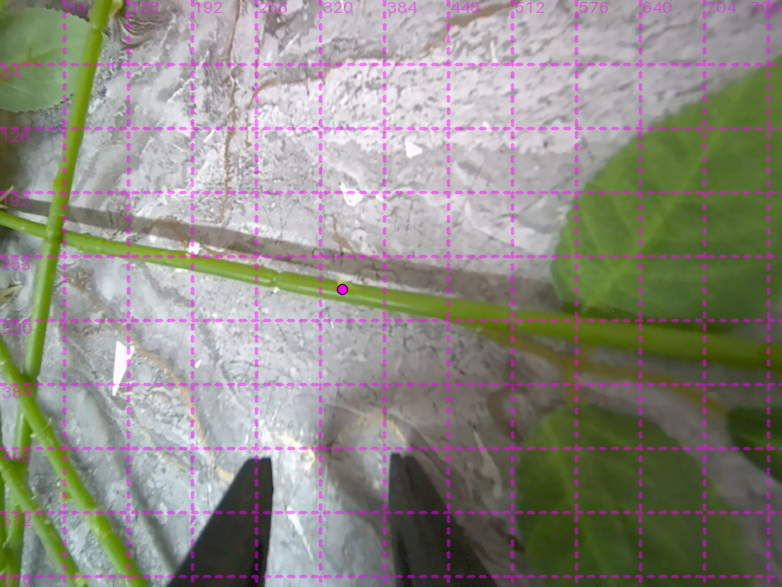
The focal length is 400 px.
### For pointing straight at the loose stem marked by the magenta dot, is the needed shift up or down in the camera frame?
Up

